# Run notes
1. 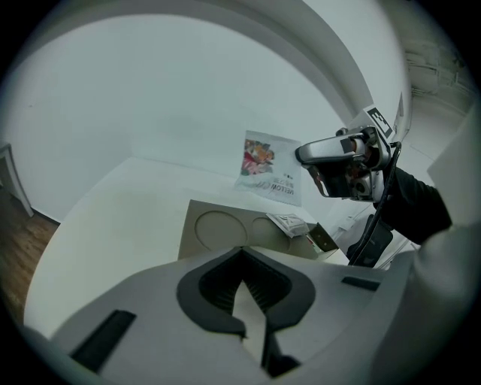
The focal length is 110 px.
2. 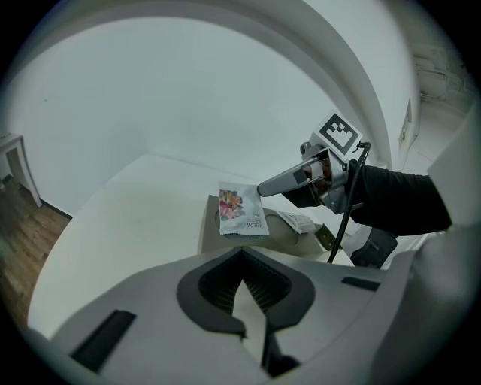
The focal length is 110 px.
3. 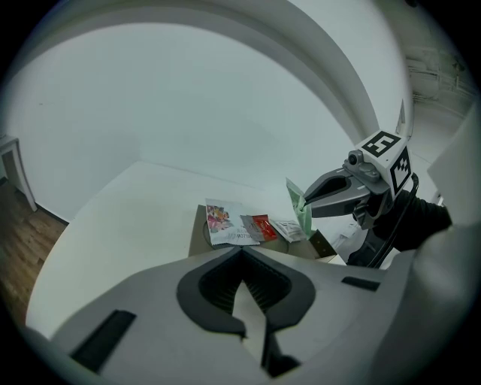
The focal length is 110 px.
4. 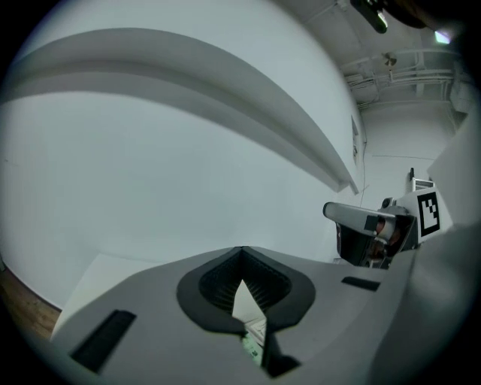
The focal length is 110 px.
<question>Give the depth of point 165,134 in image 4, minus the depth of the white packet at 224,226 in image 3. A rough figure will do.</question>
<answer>15 centimeters</answer>
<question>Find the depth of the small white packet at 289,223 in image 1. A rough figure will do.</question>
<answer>21 centimeters</answer>
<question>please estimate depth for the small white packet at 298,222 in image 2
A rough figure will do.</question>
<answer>22 centimeters</answer>
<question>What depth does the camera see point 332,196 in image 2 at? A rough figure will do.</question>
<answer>16 centimeters</answer>
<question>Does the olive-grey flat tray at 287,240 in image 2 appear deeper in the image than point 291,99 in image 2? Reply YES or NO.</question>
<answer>NO</answer>
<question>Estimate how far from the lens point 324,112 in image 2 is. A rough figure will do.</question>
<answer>43 centimeters</answer>
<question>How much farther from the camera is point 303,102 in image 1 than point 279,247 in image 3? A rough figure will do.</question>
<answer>22 centimeters</answer>
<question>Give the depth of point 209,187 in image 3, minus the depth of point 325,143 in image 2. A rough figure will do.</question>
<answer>27 centimeters</answer>
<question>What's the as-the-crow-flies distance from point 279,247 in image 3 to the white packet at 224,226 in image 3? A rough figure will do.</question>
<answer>11 centimeters</answer>
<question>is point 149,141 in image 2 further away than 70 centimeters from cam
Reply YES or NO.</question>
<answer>NO</answer>
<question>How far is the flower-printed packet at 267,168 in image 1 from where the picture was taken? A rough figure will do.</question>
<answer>14 centimeters</answer>
